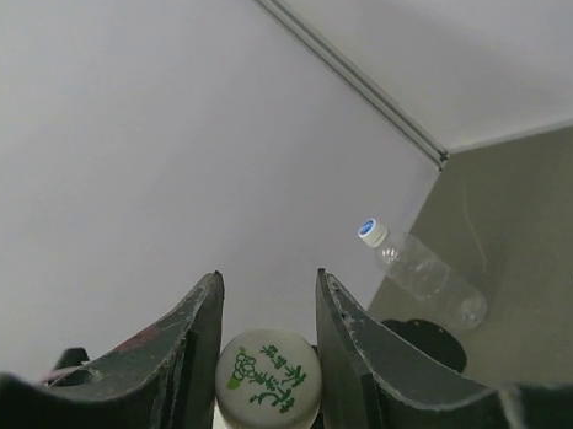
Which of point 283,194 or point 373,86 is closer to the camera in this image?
point 283,194

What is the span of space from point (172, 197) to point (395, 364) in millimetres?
797

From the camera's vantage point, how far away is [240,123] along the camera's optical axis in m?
0.91

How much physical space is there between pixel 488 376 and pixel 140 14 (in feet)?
2.59

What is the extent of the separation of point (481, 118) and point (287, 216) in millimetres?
413

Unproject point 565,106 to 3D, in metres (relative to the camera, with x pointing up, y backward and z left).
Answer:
(0.175, -0.775, -0.450)

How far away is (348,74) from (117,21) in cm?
45.1

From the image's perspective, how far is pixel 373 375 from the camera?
0.08 metres

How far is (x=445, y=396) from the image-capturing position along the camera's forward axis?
6.4 cm

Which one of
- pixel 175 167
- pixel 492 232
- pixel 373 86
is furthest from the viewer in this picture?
pixel 373 86

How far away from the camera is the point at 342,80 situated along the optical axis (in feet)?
3.28

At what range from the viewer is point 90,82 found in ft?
2.63

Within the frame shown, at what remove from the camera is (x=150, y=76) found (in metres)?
0.84

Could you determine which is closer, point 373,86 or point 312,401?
point 312,401

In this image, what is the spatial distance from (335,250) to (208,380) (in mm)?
866

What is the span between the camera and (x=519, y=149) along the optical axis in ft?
2.73

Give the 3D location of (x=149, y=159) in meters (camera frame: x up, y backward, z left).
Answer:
(0.096, -0.834, 0.238)

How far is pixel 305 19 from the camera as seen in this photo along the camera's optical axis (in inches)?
37.39

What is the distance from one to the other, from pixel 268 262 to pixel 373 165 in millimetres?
308

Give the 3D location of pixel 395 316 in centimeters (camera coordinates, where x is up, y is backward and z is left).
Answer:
(-17.5, -82.4, -18.6)

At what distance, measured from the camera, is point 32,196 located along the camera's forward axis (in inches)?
29.82

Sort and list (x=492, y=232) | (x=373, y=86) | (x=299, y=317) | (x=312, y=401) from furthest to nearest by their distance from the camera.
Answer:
(x=373, y=86) → (x=299, y=317) → (x=492, y=232) → (x=312, y=401)

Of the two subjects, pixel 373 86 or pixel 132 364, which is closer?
pixel 132 364
